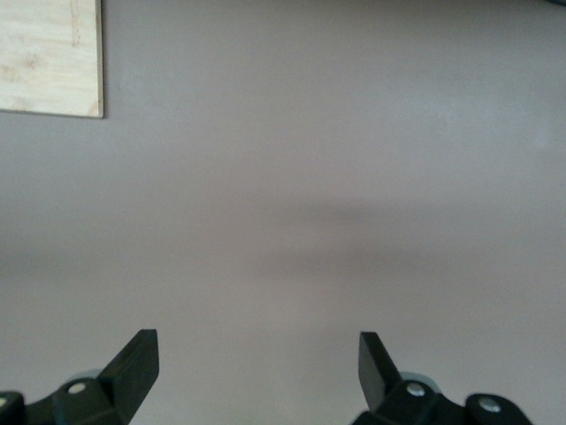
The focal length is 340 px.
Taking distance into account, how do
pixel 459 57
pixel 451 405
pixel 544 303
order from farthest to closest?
pixel 544 303
pixel 459 57
pixel 451 405

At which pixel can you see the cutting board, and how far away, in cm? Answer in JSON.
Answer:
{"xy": [49, 55], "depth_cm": 45.7}

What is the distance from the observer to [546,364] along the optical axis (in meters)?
0.691

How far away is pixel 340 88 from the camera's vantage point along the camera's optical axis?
1.713 feet

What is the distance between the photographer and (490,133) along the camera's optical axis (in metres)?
0.568

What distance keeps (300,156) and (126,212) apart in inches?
11.10

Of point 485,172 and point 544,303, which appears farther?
point 544,303

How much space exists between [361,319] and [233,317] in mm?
227

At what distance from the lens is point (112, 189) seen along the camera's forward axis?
1.680ft

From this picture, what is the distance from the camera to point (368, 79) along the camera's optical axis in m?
0.524

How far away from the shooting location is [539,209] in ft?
2.006

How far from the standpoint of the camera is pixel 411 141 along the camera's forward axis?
55.4cm

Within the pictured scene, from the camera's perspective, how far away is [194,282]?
22.03 inches

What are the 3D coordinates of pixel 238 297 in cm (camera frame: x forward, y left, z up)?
(57.5, 7.9, -14.1)

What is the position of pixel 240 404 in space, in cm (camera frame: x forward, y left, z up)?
(62.1, 8.1, -34.7)

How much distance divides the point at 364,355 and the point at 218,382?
0.546 m

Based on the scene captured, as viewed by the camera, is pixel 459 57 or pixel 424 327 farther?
pixel 424 327

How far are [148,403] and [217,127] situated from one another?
49.1 cm
